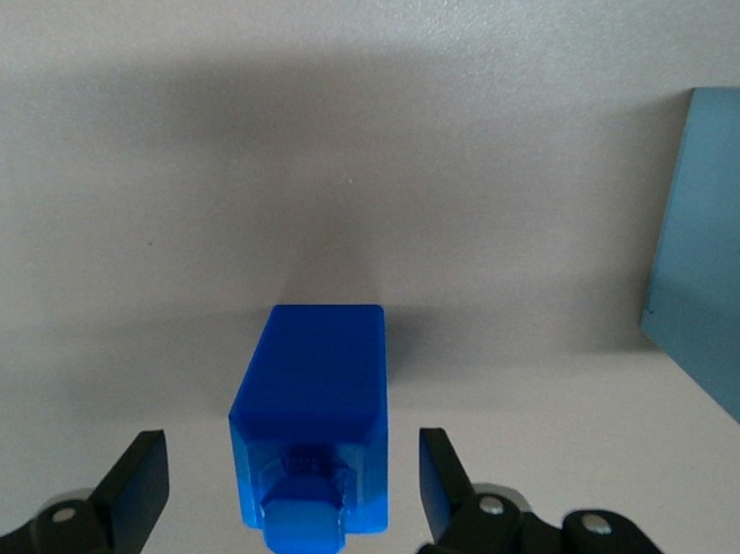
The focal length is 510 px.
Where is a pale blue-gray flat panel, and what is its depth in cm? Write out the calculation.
Position in the image: (705, 282)
Edges: (693, 91), (693, 377)
Size in the image = 377 − 91 = 286 px
Real size ≈ 9.5 cm
Distance = focal length × real size / size in the image = 510 × 9.5 / 286 = 16.9 cm
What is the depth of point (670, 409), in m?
0.212
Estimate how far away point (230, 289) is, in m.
0.208
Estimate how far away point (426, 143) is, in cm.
18.2
